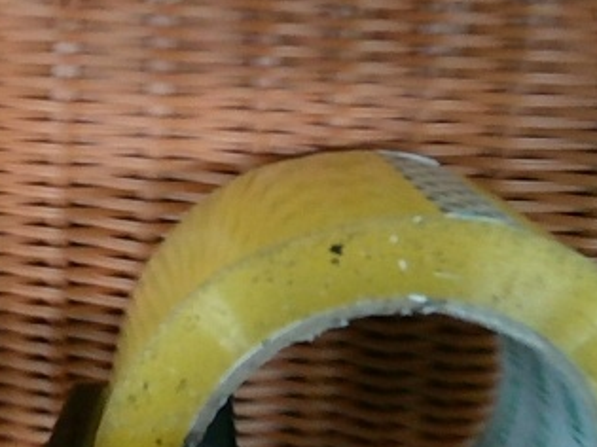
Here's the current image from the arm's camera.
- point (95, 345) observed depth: 18.7 centimeters
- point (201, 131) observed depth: 17.4 centimeters
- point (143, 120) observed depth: 17.1 centimeters
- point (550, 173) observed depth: 19.1 centimeters
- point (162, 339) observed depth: 12.0 centimeters
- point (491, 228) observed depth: 11.9 centimeters
